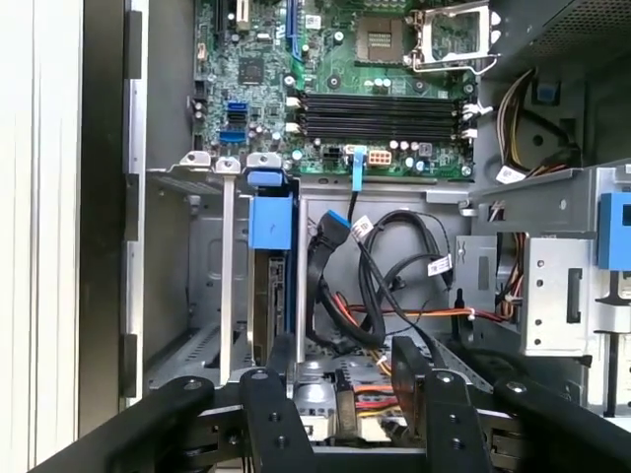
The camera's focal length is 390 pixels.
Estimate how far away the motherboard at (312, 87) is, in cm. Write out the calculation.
Physical span ≈ 24.4 cm
Edges: (194, 86), (476, 90)
Span in the image = √((476 − 194)² + (90 − 86)²) = 282 px
Distance = focal length × physical span ÷ span in the image = 390 × 24.4 ÷ 282 = 33.7 cm
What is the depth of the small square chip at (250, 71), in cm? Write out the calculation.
Physical span ≈ 2.2 cm
Edges: (250, 58), (250, 84)
Span in the image = 84 − 58 = 26 px
Distance = focal length × physical span ÷ span in the image = 390 × 2.2 ÷ 26 = 33.0 cm
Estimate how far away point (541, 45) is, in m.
0.286
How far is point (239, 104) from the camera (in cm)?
33.1
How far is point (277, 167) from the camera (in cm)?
19.5
